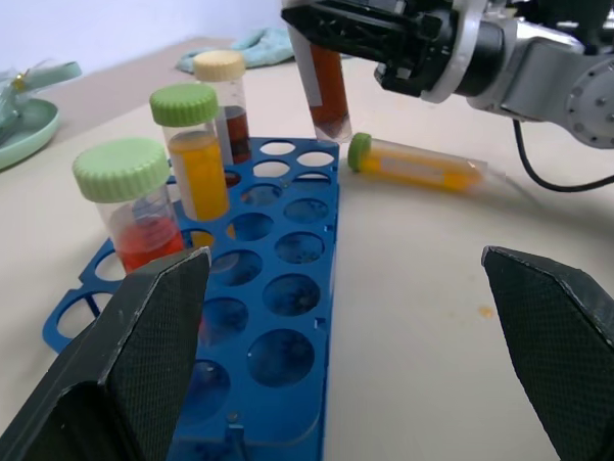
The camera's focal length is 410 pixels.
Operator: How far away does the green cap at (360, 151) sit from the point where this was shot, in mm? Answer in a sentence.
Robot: The green cap at (360, 151) appears at a camera distance of 349 mm.
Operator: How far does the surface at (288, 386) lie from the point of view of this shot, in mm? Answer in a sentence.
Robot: In camera coordinates, the surface at (288, 386) has a depth of 156 mm.
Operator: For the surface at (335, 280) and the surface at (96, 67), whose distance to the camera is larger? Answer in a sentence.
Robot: Measured from the camera, the farther of the surface at (335, 280) and the surface at (96, 67) is the surface at (96, 67).
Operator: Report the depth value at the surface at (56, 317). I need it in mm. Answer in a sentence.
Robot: The surface at (56, 317) sits 190 mm from the camera.
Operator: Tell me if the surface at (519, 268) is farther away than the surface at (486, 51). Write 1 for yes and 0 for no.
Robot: 0
